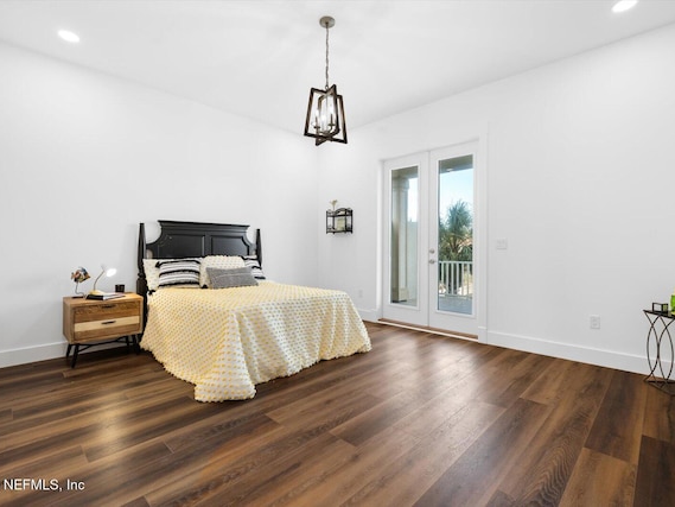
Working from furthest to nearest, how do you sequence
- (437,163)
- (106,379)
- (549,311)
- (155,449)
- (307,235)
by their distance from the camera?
(307,235), (437,163), (549,311), (106,379), (155,449)

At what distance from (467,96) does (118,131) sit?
12.8 ft

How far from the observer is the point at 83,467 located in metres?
1.64

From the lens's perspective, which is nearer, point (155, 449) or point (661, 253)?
point (155, 449)

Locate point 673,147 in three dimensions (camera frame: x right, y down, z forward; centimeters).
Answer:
(275, -87, 282)

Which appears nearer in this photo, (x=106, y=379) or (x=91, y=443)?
(x=91, y=443)

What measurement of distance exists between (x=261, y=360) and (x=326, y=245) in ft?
10.1

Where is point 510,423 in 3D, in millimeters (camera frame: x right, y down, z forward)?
(1044, 1022, 2072)

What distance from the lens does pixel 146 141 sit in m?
3.85

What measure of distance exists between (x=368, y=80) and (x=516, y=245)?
7.84 ft

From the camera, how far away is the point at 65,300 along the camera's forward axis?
3169 mm

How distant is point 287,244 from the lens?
5.29 metres

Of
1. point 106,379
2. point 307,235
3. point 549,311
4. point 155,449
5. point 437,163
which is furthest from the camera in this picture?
point 307,235

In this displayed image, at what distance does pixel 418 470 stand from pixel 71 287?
11.6ft

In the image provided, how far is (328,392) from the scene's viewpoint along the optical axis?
2.53 metres

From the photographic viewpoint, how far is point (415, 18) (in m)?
2.76

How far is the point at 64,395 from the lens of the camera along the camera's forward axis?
2.44 m

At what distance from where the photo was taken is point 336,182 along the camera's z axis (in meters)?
5.47

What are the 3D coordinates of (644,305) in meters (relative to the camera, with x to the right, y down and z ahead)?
(2.62, 0.45, 2.94)

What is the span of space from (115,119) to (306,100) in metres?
2.12

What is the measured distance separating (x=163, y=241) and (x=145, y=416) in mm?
2233

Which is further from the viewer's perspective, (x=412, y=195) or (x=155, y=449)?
(x=412, y=195)

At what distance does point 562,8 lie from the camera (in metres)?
2.65
